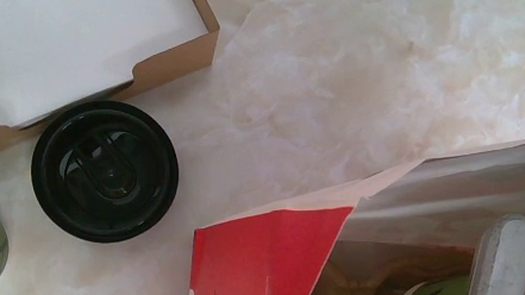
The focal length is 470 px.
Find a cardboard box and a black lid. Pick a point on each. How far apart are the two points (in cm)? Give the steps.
Cardboard box: pixel (191, 56), depth ≈ 31.8 cm
Black lid: pixel (102, 167), depth ≈ 31.0 cm
Gap across the image ≈ 9.5 cm
Depth gap = 31.8 - 31.0 = 0.8 cm
Straight-line distance = √(gap across the image² + depth gap²) = √(9.5² + 0.8²) = 9.5 cm
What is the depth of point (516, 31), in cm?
40.9
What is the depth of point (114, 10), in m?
0.31
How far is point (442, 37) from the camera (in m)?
0.40
